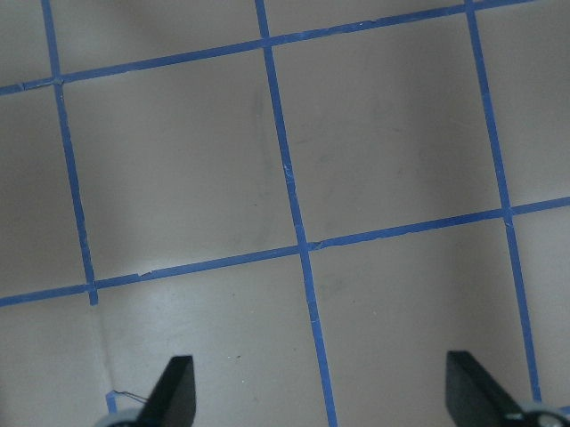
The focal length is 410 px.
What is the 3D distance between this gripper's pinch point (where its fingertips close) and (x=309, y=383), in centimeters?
34.9

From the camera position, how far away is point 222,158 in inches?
18.56

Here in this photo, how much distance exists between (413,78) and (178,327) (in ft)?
1.289

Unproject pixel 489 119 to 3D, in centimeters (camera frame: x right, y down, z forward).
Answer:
(23.3, -11.0, 47.4)

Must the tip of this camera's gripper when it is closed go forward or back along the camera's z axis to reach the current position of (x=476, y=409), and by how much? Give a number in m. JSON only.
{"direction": "back", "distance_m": 0.039}

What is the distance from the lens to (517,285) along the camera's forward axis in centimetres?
48.0

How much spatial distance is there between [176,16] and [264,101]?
0.137m

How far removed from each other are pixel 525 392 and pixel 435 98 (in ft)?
1.182

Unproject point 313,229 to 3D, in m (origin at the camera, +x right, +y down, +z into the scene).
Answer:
(0.032, 0.017, 0.475)

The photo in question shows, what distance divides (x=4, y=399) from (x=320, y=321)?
0.376m

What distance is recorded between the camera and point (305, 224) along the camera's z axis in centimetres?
47.5

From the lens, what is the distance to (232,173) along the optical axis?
1.549ft

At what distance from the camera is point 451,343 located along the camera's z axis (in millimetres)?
481

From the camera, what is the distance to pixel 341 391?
48.0 cm

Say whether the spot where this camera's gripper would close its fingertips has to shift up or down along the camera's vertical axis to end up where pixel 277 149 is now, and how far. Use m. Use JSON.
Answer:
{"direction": "up", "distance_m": 0.133}

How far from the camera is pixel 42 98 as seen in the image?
0.466m

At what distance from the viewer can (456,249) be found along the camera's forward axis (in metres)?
0.478

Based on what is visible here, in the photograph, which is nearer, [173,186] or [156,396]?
[156,396]

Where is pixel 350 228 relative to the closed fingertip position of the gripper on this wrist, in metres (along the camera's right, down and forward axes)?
(0.062, -0.042, 0.315)

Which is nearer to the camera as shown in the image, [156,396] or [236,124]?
[156,396]

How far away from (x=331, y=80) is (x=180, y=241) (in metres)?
0.252

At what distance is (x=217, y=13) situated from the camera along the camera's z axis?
1.529 ft

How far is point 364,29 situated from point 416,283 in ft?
0.972

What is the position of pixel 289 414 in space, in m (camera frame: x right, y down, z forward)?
(0.003, 0.232, 0.480)
